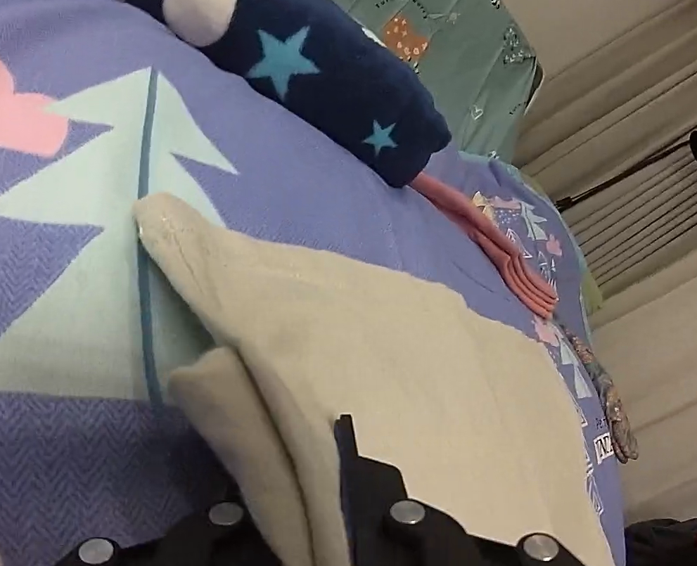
Q: How far does the camera sit from the pink folded cloth seen at 501,256?
A: Approximately 47.4 centimeters.
Q: So how far away from us is the surface at 218,237 in this picture?
A: About 13.7 centimeters from the camera.
Q: Which of these two is further from the camera: the beige garment seen at 416,355, the surface at 451,95?
A: The surface at 451,95.
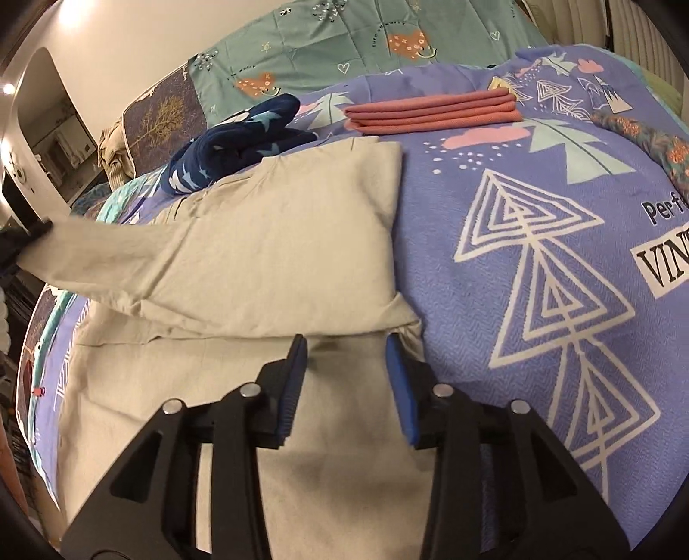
Q: How far does the camera sit from the beige garment seen at 276,254?
A: Approximately 17.5 centimeters.
Q: So how far away from us is the bed seen at 495,267 in this picture?
A: About 12.1 centimeters from the camera.
Q: Which of these two is further from the camera: the surface at 369,335, the surface at 544,110?
A: The surface at 544,110.
